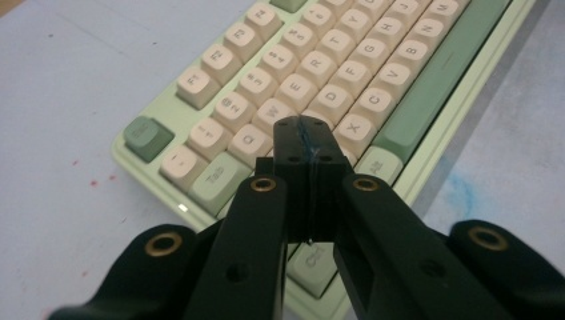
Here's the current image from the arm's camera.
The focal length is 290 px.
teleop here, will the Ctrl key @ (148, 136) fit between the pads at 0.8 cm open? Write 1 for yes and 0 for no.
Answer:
0
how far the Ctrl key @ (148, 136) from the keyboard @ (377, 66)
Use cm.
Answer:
about 12.2 cm
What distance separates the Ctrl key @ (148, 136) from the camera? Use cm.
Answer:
about 14.0 cm
